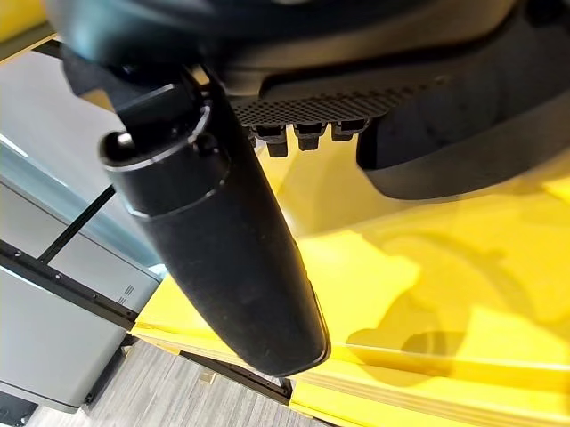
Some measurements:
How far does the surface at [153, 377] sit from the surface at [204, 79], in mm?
1755
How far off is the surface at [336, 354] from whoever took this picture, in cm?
17.9
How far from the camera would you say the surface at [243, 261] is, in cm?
6.1
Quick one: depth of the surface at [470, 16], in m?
0.044
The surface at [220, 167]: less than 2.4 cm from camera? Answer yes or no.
no
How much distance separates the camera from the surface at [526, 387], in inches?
4.4
